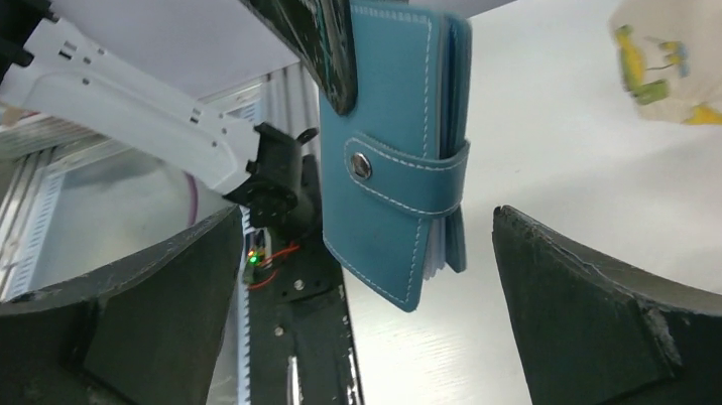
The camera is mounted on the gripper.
Measured end to end, the card holder at (395, 145) is approximately 103 mm.
The scene depth at the card holder at (395, 145) is 141 mm.
